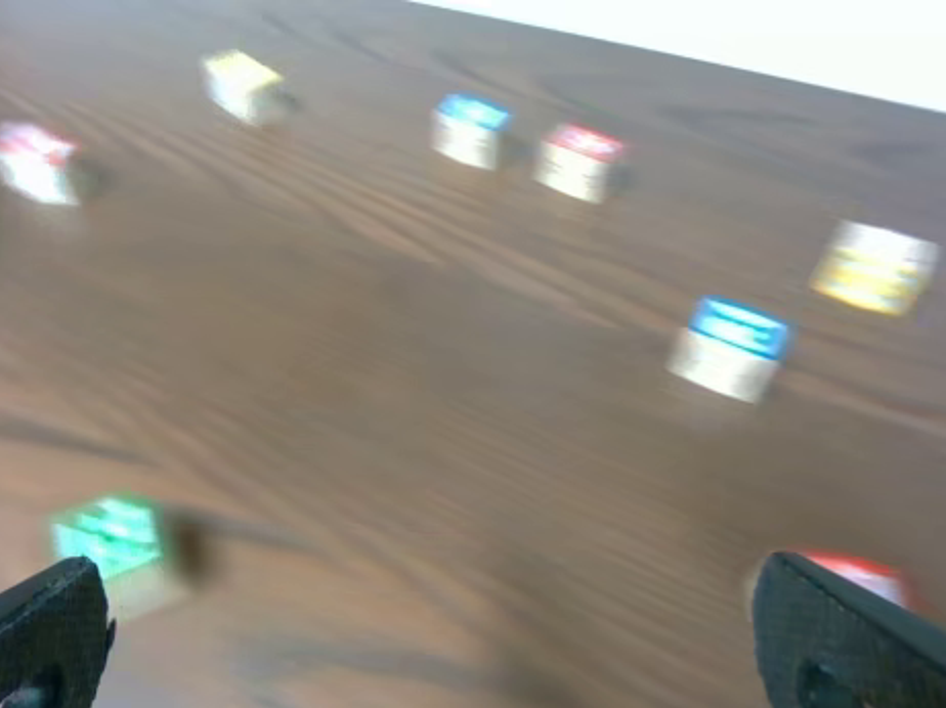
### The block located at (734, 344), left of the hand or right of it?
Right.

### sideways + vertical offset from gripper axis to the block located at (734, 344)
Right by 14.0 cm, down by 4.4 cm.

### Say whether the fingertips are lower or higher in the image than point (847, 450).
Lower.

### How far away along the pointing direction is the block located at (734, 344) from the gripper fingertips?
20.4 cm.

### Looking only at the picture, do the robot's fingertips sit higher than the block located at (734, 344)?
No.

